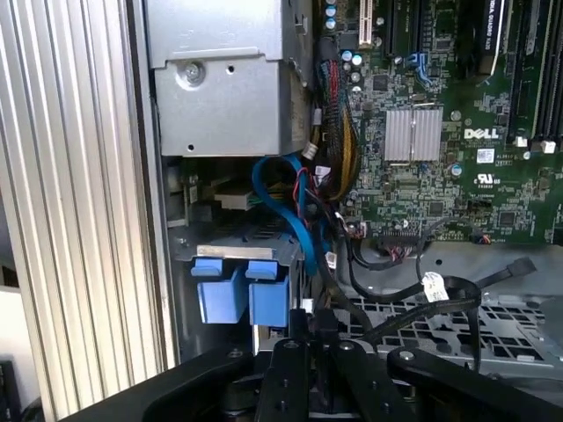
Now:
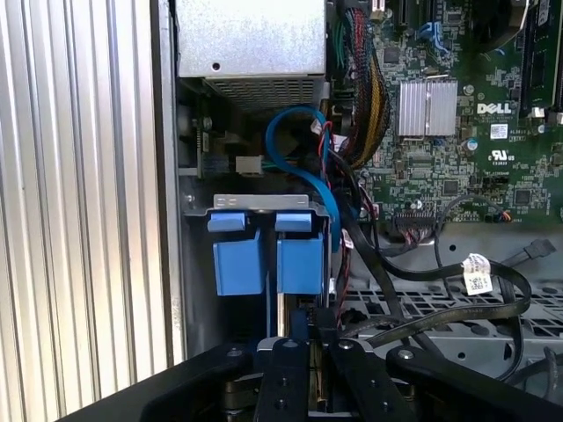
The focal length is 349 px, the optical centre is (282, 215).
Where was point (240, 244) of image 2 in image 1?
[219, 285]
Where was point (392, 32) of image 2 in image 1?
[381, 60]
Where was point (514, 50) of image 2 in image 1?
[503, 76]
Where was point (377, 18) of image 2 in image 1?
[367, 47]
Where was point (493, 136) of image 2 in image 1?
[479, 160]
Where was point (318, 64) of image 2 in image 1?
[273, 147]
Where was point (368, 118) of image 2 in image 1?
[340, 162]
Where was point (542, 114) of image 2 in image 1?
[524, 144]
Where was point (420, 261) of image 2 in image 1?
[404, 274]
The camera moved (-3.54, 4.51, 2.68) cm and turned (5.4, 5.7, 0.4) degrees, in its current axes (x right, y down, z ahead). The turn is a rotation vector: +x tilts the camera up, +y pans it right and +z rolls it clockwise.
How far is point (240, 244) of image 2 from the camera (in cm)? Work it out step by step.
Same point in image 1: (219, 285)
Lens distortion: small
With the camera's turn undone = (219, 285) rotated by (-5.4, -5.7, -0.4) degrees = (181, 323)
Parallax in y = 323 - 244 = 79 px
Pixels from centre = 323 - 215 = 108 px
Depth = (focal length * move down - pixels from centre * move ahead) / parallax = (349 * 4.51 - 108 * 2.68) / 79 = (1573.99 - 289.44) / 79 = 1284.55 / 79 = 16.3 cm
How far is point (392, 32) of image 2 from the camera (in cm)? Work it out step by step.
Same point in image 1: (381, 60)
Lens distortion: small
With the camera's turn undone = (381, 60) rotated by (-5.4, -5.7, -0.4) degrees = (341, 100)
Parallax in y = 100 - 32 = 68 px
Pixels from centre = 100 - 215 = -115 px
Depth = (focal length * move down - pixels from centre * move ahead) / parallax = (349 * 4.51 - (-115) * 2.68) / 68 = (1573.99 - (-308.2)) / 68 = 1882.19 / 68 = 27.7 cm
